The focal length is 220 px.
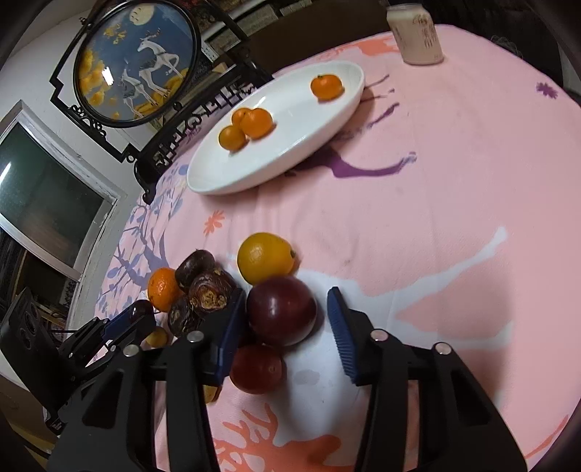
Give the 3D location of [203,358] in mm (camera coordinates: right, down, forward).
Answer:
(-31, 45, 70)

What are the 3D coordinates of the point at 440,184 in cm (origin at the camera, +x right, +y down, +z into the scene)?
(10.0, -3.5, 11.8)

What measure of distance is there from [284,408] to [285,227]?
0.129m

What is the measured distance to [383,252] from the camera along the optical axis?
12.2cm

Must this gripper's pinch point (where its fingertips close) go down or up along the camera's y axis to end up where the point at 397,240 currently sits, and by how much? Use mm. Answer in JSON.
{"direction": "up", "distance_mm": 35}

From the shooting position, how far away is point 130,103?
328mm

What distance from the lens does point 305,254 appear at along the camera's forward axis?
0.499ft

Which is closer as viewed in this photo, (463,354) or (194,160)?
(463,354)

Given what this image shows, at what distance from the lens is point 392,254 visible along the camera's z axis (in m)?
0.118

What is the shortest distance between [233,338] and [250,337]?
0.035 m

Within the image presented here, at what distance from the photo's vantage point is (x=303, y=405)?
99 mm

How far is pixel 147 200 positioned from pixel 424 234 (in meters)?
0.534

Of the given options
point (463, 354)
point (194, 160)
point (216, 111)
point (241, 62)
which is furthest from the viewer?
point (216, 111)

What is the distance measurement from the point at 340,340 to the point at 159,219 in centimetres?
36.6

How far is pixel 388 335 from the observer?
7.6 centimetres

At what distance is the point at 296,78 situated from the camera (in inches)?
11.38

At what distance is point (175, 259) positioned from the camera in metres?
0.244

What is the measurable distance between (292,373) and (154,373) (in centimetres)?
8.0

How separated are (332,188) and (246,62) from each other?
36.7cm

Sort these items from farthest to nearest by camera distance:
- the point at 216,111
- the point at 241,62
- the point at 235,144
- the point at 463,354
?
the point at 216,111 → the point at 241,62 → the point at 235,144 → the point at 463,354

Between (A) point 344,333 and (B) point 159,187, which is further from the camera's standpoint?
(B) point 159,187

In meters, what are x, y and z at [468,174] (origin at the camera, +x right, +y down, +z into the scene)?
(0.120, -0.042, 0.108)

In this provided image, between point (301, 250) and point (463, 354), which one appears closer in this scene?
point (463, 354)

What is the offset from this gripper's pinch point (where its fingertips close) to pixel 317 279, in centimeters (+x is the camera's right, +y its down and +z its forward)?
(1.8, -1.0, 0.8)

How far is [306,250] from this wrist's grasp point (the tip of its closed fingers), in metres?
0.038

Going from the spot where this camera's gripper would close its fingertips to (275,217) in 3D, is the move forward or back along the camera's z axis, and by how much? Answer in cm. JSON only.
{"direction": "forward", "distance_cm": 5.6}

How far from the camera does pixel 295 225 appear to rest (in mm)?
170
